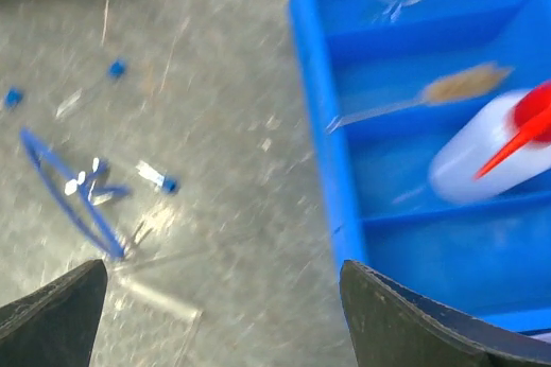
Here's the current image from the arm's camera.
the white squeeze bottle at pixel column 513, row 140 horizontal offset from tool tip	18 cm to the right
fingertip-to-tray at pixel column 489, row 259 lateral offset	23 cm to the right
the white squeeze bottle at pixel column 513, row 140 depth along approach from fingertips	12 cm
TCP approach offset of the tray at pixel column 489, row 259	12 cm
